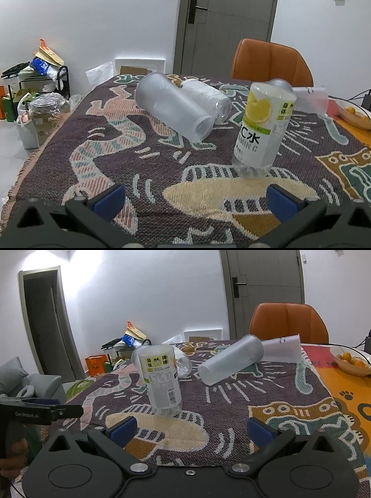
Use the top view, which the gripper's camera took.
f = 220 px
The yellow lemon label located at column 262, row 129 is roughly 5.6 centimetres across.
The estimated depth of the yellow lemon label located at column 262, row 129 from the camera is 25.3 centimetres.
